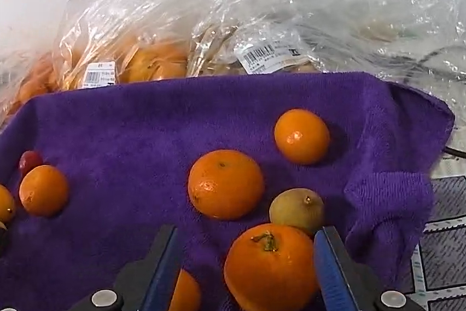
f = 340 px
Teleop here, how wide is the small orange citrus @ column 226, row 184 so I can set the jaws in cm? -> 4.1
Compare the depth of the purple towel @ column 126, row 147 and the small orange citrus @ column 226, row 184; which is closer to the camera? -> small orange citrus
